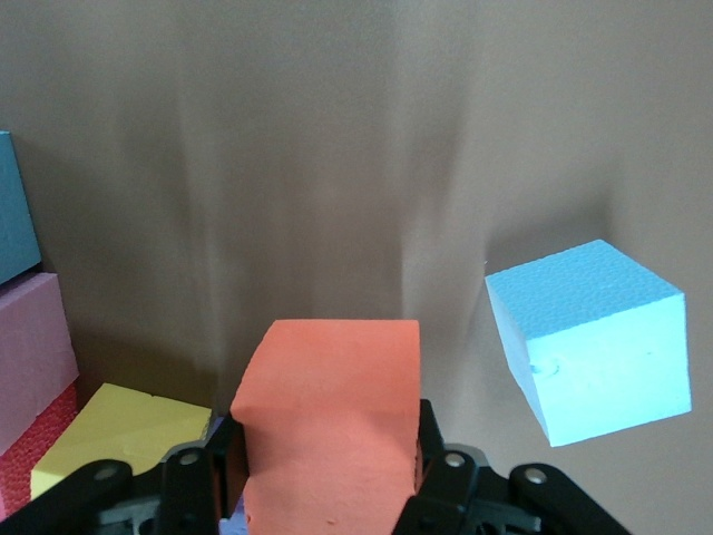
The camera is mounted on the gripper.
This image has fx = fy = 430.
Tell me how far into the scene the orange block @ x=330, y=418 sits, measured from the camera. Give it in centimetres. About 13.1cm
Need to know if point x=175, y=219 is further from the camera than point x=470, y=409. No
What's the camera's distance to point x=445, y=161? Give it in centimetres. About 19.5cm
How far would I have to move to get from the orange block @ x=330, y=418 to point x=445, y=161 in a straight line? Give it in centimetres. About 12.4cm
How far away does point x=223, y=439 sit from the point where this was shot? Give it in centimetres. About 12.8cm
